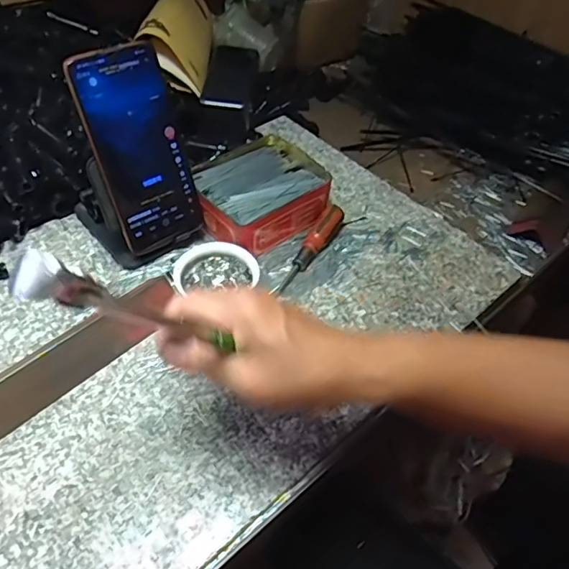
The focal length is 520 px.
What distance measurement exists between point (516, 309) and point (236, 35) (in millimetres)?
1012

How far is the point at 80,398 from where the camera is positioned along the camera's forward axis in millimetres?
404

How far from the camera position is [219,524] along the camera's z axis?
1.148 ft

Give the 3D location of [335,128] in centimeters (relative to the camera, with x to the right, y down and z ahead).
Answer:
(7.1, -21.7, 73.3)

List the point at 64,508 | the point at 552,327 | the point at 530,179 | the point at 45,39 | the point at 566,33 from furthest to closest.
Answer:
the point at 552,327
the point at 566,33
the point at 530,179
the point at 45,39
the point at 64,508

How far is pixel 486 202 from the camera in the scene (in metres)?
0.63

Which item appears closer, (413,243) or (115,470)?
(115,470)

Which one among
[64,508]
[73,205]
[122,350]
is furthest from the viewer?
[73,205]

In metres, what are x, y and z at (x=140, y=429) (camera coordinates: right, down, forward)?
(-0.107, 0.108, 0.390)

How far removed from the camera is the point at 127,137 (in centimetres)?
44.3

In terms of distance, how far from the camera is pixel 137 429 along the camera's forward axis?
1.280 feet

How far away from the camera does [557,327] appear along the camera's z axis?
1.36m

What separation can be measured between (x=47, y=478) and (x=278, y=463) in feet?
0.53

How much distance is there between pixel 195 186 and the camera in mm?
514

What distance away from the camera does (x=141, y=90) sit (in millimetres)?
440

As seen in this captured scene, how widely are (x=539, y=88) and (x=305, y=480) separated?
1.874ft

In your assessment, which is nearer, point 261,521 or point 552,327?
point 261,521

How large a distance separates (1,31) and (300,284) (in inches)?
16.80

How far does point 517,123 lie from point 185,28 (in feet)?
1.40

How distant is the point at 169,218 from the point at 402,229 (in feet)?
0.79

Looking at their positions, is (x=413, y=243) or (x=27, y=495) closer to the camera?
(x=27, y=495)

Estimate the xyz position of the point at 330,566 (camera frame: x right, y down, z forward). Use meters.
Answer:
(0.081, 0.494, 0.919)

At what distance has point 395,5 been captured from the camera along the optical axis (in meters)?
0.83
